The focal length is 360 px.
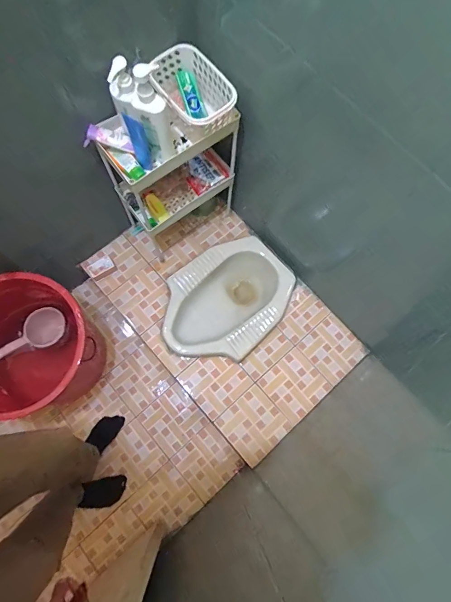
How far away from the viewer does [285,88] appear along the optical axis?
1123 mm

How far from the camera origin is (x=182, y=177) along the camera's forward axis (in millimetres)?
1178

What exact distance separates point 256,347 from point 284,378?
151 mm

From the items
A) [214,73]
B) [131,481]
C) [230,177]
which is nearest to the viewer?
[214,73]

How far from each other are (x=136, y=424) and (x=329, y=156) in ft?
4.01

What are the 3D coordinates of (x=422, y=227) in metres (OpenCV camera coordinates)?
(0.721, -0.270, 1.313)

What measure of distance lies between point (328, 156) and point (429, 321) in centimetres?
70.0

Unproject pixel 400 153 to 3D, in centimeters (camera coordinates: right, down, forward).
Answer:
(60.1, -50.5, 123.1)

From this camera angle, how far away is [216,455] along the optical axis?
133.4cm

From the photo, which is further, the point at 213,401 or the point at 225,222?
the point at 225,222

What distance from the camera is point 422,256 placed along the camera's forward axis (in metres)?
1.34

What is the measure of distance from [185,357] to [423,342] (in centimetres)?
86.1

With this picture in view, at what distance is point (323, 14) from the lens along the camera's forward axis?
3.171 feet

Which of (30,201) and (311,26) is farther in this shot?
(30,201)

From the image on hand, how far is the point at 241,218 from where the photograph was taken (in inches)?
57.70

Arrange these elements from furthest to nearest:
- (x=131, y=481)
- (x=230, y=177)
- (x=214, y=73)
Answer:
(x=131, y=481) → (x=230, y=177) → (x=214, y=73)

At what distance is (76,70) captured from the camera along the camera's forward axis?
0.97 metres

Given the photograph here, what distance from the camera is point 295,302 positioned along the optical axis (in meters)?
1.39

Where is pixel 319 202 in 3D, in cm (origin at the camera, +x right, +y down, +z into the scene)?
(36.8, -38.4, 139.8)

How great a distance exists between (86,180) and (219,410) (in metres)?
0.93

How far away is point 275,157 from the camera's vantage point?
4.264ft

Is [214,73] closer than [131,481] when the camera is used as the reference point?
Yes

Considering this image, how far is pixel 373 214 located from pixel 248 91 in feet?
2.10
